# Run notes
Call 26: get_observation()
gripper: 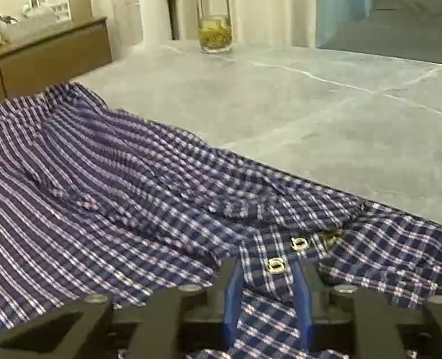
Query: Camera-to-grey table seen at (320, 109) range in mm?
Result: 459 mm
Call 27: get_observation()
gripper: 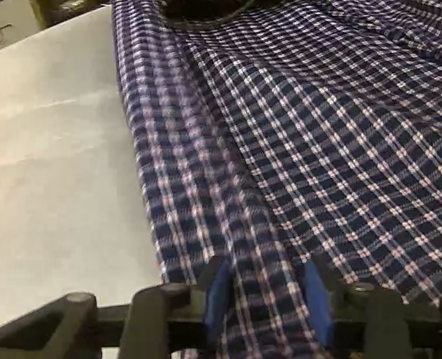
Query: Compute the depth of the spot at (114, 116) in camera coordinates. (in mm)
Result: 333 mm
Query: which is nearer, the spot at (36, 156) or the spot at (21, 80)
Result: The spot at (36, 156)
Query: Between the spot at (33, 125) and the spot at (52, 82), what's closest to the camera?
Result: The spot at (33, 125)
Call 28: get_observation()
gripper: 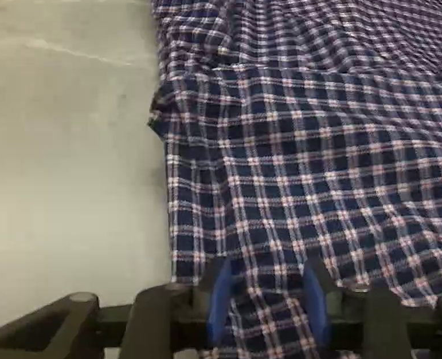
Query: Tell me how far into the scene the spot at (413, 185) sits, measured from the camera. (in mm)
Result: 207 mm
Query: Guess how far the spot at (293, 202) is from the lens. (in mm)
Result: 192 mm
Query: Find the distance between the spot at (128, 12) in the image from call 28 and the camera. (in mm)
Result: 308 mm
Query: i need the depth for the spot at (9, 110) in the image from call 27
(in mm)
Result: 399 mm
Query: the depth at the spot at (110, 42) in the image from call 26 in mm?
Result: 1890 mm
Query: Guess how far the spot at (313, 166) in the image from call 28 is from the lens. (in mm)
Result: 209 mm
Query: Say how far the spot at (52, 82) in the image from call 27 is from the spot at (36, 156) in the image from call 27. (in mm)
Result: 144 mm
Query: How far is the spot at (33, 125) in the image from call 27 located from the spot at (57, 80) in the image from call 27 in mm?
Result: 91 mm
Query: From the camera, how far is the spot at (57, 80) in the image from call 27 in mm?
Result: 428 mm
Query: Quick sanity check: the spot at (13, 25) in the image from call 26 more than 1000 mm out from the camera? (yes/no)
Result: Yes
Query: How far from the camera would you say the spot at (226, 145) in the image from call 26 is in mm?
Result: 399 mm
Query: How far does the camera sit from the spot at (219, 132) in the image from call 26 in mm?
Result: 424 mm
